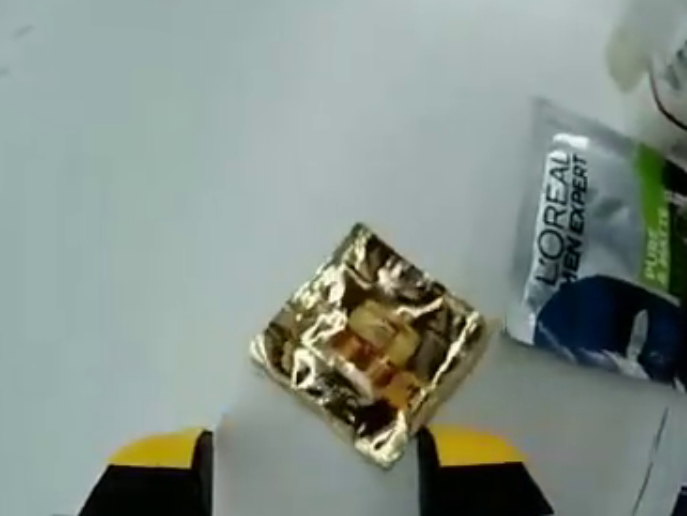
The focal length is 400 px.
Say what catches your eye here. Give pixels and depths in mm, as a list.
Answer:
- gold foil sachet (372, 366): 131 mm
- white table (96, 122): 166 mm

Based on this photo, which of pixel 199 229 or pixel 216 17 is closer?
pixel 199 229

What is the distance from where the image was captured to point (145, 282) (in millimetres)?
141

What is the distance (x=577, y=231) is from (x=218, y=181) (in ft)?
0.489

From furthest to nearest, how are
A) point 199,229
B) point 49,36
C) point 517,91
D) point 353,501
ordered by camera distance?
point 49,36 > point 517,91 > point 199,229 > point 353,501

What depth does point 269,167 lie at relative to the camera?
0.155 m

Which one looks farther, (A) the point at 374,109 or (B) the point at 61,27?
(B) the point at 61,27

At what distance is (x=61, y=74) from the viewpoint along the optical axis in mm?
181

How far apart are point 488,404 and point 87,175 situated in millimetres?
196

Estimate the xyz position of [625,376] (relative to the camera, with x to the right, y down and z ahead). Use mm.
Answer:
(118, 47, 128)

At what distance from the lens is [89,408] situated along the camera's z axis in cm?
12.5

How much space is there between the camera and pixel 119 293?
139mm

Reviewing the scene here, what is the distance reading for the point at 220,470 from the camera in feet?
0.395

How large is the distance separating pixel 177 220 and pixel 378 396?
102 mm

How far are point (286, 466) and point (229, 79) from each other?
0.167m

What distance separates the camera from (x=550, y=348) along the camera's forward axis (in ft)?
0.429

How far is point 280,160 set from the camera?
0.157m

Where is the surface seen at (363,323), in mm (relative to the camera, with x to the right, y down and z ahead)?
(7, 23, 136)
